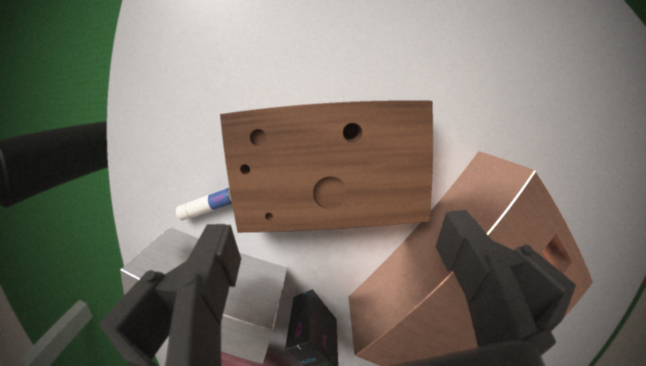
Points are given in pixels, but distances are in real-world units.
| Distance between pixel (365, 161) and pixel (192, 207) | 0.115 m |
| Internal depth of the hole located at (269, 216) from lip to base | 0.004 m |
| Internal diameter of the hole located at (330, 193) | 0.018 m |
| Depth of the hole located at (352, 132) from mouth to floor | 0.015 m |
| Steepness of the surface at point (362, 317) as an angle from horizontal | 90° |
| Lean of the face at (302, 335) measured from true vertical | 0° |
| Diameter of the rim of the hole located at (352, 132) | 0.010 m |
